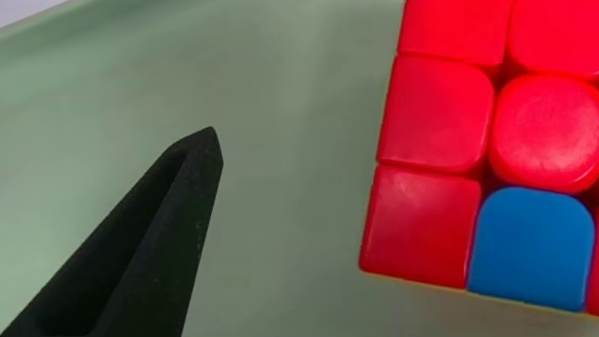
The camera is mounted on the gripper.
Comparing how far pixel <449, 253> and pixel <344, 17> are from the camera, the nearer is pixel <449, 253>.
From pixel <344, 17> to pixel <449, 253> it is 0.089m.
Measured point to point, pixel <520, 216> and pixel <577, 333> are 0.064m apart.
